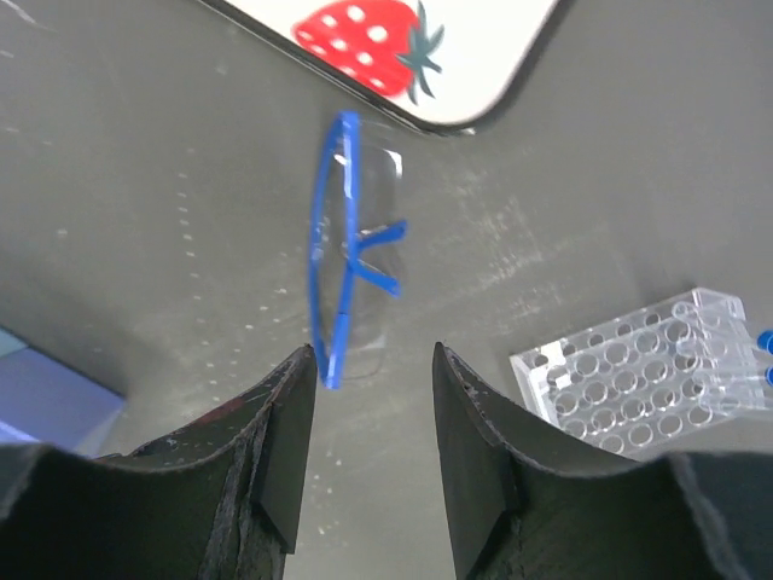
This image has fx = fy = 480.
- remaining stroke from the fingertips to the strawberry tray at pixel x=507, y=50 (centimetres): 20.2
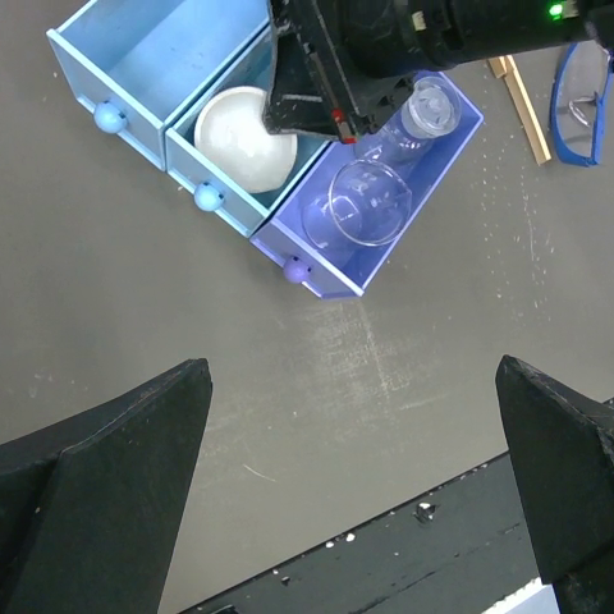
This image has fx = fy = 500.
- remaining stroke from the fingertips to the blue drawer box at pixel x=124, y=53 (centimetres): 27.0
